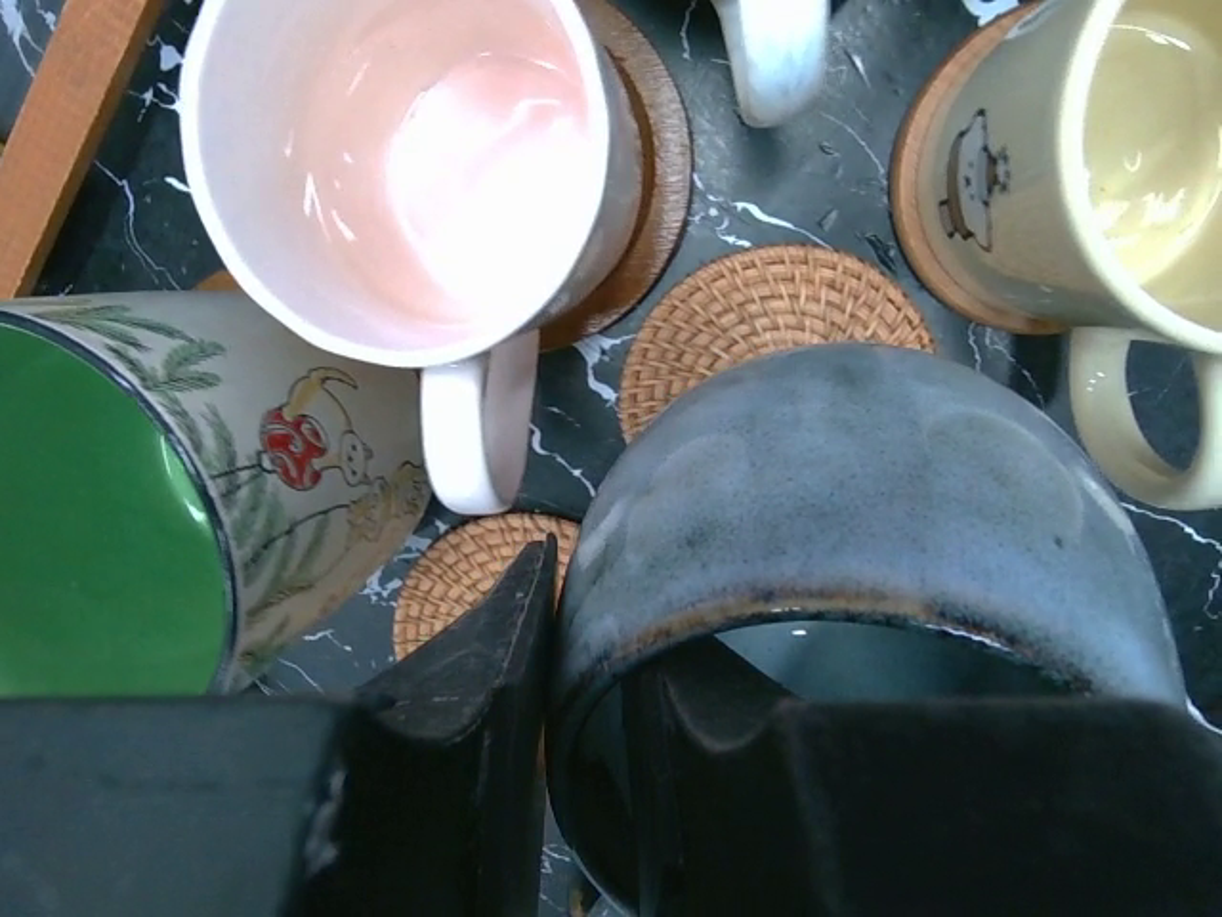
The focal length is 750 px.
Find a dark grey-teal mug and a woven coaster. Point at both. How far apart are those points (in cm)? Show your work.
Dark grey-teal mug: pixel (860, 507), depth ≈ 8.8 cm
Woven coaster: pixel (774, 297), depth ≈ 22.7 cm
Offset across the image ≈ 6.0 cm
Depth offset = 22.7 − 8.8 = 13.9 cm
Distance = √(offset across the image² + depth offset²) = √(6.0² + 13.9²) = 15.1 cm
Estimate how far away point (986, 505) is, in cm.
8.9
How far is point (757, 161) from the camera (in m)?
0.223
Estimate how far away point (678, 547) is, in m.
0.095
